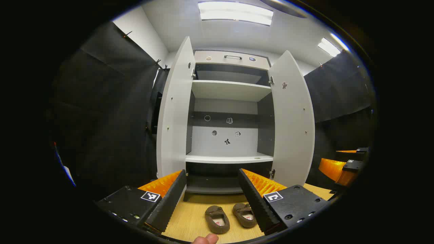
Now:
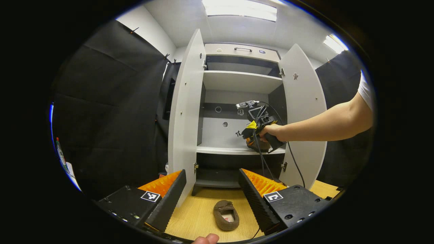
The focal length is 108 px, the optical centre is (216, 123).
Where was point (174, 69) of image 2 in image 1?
[164, 76]
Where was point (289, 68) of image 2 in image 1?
[278, 76]
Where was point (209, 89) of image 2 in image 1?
[198, 98]
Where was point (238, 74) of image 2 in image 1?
[227, 83]
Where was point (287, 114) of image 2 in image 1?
[274, 122]
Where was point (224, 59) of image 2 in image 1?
[214, 68]
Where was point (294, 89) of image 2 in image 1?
[282, 98]
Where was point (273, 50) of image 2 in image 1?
[264, 57]
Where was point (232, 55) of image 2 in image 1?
[222, 63]
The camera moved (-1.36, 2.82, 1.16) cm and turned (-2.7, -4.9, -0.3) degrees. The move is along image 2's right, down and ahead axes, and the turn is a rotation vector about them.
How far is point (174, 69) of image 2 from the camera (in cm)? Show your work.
Same point in image 1: (164, 76)
Lens distortion: too large to triangulate
Estimated depth: about 95.5 cm
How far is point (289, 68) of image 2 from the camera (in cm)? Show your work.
Same point in image 1: (278, 76)
Lens distortion: too large to triangulate
Estimated depth: about 39.6 cm
